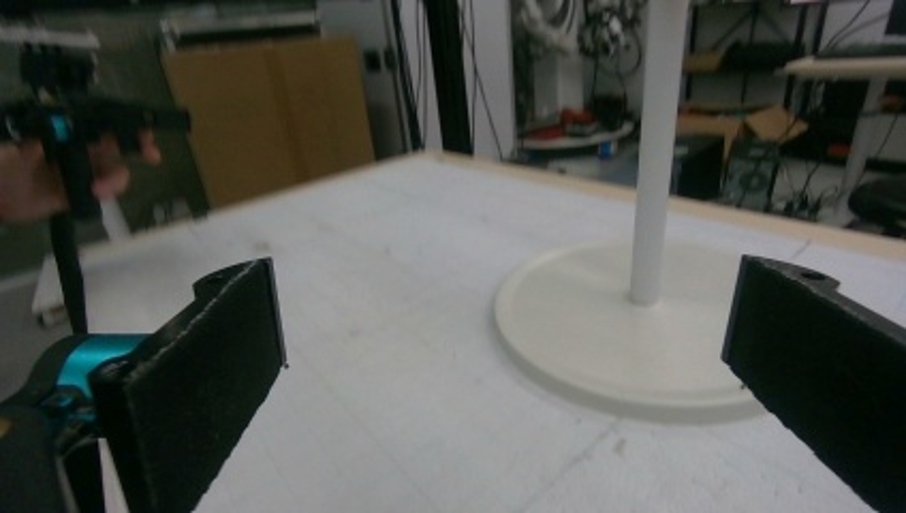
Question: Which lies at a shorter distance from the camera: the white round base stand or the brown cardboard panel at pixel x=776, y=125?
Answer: That would be the white round base stand.

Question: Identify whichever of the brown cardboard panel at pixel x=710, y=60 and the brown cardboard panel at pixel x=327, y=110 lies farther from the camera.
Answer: Looks like the brown cardboard panel at pixel x=710, y=60.

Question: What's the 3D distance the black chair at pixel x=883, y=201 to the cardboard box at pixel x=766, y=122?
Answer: About 1661 millimeters, straight-line.

